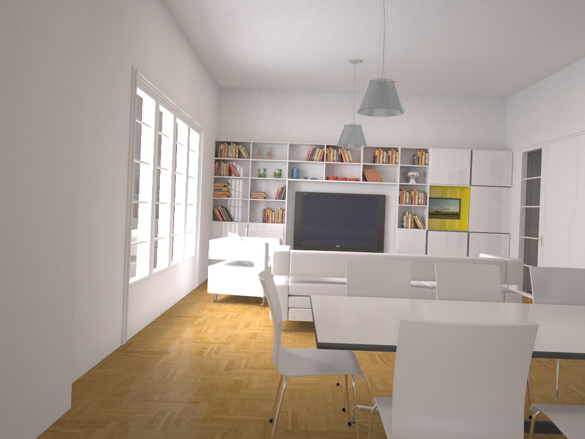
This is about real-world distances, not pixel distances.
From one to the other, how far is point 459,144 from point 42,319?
8.25 m

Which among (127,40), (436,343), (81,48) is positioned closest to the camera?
(436,343)

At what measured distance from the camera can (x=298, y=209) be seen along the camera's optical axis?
9.30 metres

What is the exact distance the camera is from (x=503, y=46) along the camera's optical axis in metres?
6.58

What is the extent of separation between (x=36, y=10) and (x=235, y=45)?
4.59 meters

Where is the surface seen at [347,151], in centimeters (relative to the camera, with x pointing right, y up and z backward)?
(99, 104, -915)

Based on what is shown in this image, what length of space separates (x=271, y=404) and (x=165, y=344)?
66.4 inches

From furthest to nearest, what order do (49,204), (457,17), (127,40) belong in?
1. (457,17)
2. (127,40)
3. (49,204)

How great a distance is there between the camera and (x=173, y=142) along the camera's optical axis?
6.21 meters

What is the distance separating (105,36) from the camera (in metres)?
3.94

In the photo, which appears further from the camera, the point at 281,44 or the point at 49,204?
the point at 281,44

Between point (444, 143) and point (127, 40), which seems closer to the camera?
point (127, 40)

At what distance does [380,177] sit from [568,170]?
304cm

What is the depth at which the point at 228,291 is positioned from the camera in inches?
263

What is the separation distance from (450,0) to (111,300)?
4.41m

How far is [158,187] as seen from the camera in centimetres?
577

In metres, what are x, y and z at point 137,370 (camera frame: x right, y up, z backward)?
(-1.19, -1.24, -3.91)

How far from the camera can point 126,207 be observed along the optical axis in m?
4.57

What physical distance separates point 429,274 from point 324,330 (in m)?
3.14

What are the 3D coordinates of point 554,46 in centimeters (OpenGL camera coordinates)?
(335, 208, -648)

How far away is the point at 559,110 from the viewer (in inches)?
295

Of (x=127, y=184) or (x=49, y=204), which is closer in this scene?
(x=49, y=204)

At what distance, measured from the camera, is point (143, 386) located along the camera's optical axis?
3.56 meters
